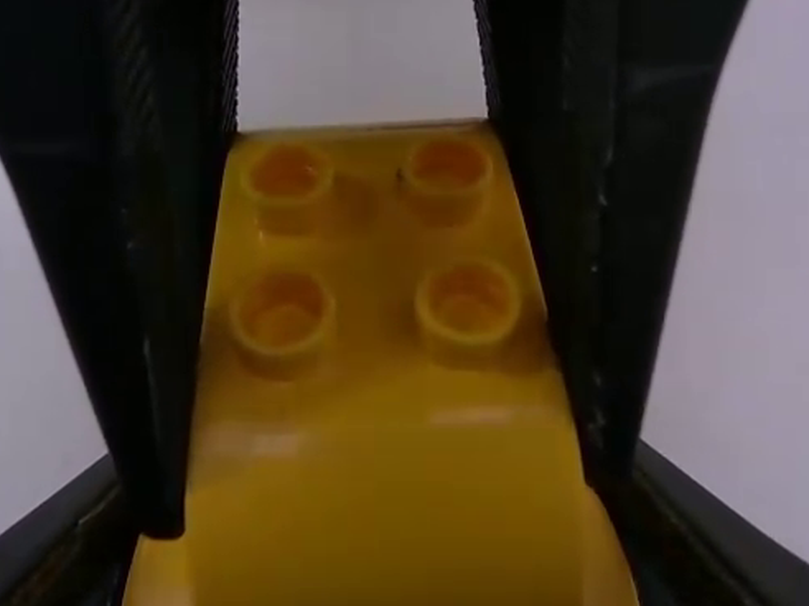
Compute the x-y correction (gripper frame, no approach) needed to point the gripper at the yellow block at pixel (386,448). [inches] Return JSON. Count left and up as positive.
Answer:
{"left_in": 0.0, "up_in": 1.2}
